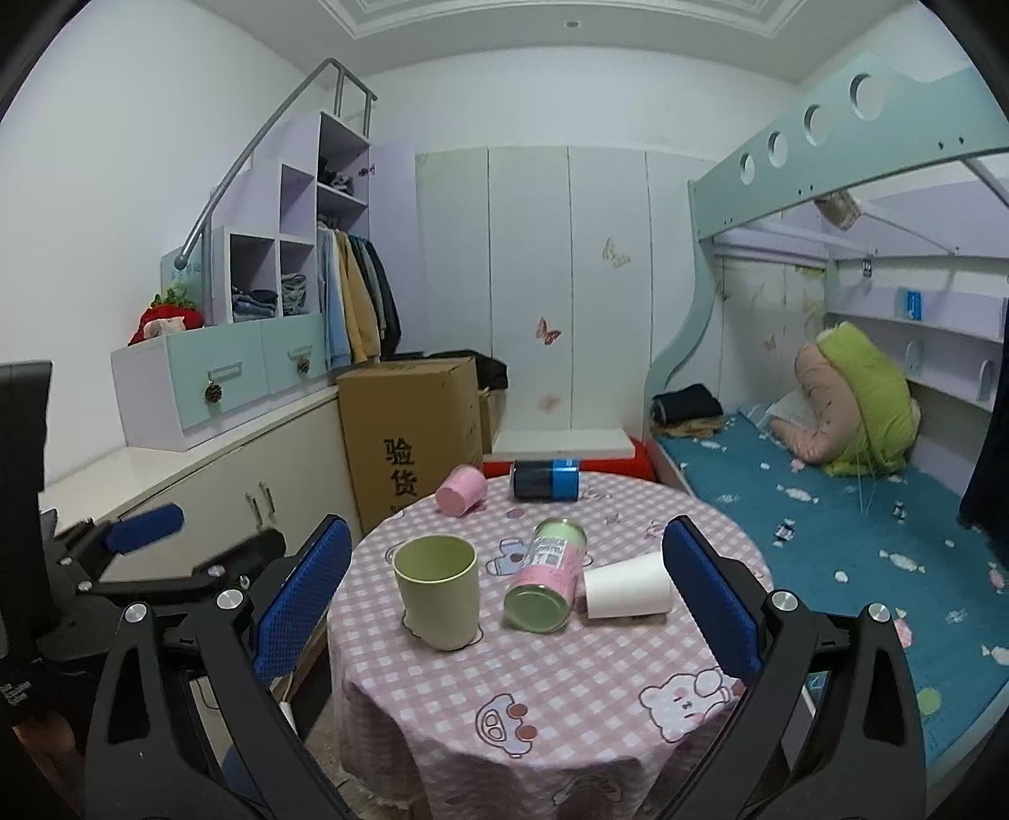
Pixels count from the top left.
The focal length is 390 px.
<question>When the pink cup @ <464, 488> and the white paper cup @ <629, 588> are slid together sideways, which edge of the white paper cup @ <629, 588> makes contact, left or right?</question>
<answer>Left.</answer>
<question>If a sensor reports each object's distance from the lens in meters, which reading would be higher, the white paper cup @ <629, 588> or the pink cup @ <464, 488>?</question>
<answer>The pink cup.</answer>
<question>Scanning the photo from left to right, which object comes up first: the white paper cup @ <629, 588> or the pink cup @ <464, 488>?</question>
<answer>The pink cup.</answer>
